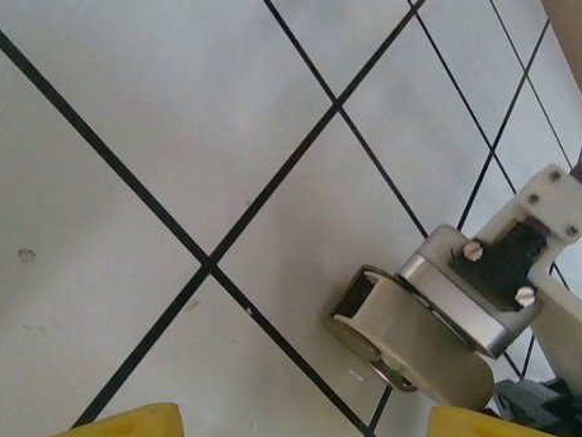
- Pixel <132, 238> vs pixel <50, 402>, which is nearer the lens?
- It looks like pixel <50, 402> is nearer.
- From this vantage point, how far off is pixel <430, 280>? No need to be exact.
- Roughly 6 in from the viewpoint.
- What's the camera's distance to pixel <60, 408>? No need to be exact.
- 5 in from the camera.
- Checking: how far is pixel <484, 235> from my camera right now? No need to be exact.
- 6 in, roughly.
